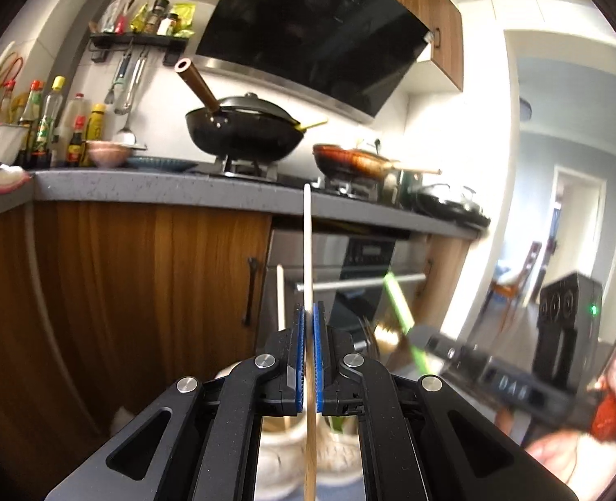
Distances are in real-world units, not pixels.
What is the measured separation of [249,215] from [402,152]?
4.188ft

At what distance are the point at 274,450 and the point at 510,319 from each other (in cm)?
279.3

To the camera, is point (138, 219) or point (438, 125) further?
point (438, 125)

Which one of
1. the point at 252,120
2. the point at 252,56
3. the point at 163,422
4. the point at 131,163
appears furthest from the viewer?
the point at 252,56

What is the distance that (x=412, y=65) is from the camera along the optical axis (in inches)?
35.13

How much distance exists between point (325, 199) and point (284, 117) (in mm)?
265

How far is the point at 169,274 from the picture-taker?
39.9cm

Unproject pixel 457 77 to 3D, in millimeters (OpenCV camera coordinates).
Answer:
(788, -918, 923)

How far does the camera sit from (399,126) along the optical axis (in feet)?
4.347

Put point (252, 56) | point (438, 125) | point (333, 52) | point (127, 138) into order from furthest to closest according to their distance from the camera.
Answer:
point (438, 125) → point (333, 52) → point (252, 56) → point (127, 138)

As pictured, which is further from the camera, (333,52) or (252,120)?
(333,52)

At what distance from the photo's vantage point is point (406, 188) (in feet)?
3.866

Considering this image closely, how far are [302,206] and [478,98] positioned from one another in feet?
3.994

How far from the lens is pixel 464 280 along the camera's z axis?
42.13 inches

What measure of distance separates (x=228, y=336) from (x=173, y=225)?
26.4cm

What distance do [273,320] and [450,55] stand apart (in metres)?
1.464

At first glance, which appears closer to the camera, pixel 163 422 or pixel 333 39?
pixel 163 422

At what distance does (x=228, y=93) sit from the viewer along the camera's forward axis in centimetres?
82.7

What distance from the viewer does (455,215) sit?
830mm

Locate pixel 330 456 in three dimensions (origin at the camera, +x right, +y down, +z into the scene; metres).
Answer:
(0.020, 0.186, 0.171)

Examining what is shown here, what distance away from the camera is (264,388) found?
7.2 centimetres

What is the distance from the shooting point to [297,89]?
903 mm

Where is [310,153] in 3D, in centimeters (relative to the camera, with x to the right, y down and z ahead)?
(1.0, -44.4, 109.9)
